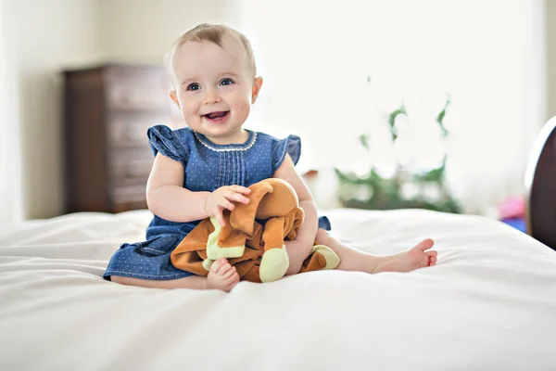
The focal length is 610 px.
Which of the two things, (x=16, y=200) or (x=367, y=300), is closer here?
(x=367, y=300)

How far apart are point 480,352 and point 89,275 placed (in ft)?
2.53

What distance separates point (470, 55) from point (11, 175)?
3.14m

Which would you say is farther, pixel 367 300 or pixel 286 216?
pixel 286 216

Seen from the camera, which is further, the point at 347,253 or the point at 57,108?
the point at 57,108

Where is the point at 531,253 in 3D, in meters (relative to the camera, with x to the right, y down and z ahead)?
(0.50, 0.13, 1.21)

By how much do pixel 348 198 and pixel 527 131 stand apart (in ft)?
4.21

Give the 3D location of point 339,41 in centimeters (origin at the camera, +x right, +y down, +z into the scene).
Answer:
(44, -103, 439)

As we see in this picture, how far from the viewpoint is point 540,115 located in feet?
13.4

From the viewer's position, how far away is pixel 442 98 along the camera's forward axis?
424cm

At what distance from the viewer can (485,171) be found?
4211 mm

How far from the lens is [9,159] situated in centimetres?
396

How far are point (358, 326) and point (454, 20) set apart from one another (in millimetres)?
3756

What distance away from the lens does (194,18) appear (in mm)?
4891

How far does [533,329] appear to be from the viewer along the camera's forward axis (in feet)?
2.69

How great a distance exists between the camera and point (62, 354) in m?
0.77

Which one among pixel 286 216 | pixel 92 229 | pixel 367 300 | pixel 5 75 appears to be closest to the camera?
pixel 367 300

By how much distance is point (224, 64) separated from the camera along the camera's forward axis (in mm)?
1271

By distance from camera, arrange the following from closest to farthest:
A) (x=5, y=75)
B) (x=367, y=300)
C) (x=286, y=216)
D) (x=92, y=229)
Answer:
(x=367, y=300), (x=286, y=216), (x=92, y=229), (x=5, y=75)

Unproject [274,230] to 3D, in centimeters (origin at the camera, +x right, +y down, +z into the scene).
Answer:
(-1, 8, 113)

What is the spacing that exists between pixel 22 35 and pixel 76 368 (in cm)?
390

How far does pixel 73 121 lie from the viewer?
438 cm

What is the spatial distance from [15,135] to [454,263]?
358cm
